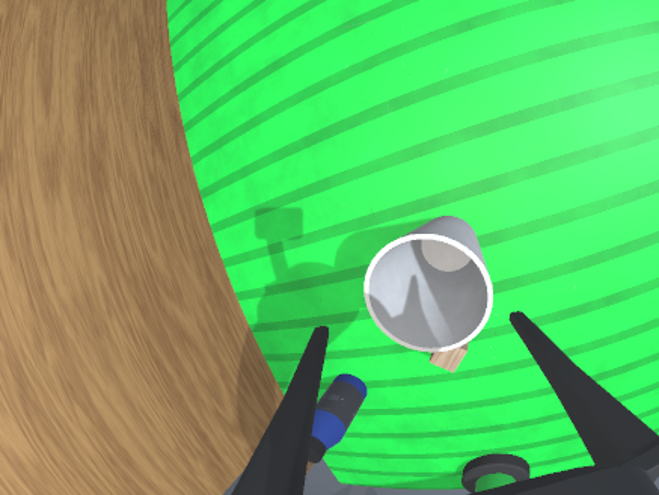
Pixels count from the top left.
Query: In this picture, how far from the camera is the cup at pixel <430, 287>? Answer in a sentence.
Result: The camera sees the cup at pixel <430, 287> at a depth of 24.7 cm.
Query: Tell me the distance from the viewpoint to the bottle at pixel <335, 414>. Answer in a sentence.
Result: In camera coordinates, the bottle at pixel <335, 414> has a depth of 30.3 cm.
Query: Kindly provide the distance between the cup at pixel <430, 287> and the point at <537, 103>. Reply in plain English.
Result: Straight-line distance, the cup at pixel <430, 287> to the point at <537, 103>: 17.5 cm.
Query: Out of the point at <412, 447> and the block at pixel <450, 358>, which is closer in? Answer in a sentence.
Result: Of the point at <412, 447> and the block at pixel <450, 358>, nearest the camera position is the block at pixel <450, 358>.
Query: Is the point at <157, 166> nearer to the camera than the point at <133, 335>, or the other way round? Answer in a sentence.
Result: Checking the point at <133, 335> against the point at <157, 166>, the one with less depth is the point at <133, 335>.
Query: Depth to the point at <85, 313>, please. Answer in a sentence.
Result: The camera sees the point at <85, 313> at a depth of 41.1 cm.
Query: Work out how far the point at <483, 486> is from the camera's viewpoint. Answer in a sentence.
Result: The estimated depth of the point at <483, 486> from the camera is 28.7 cm.
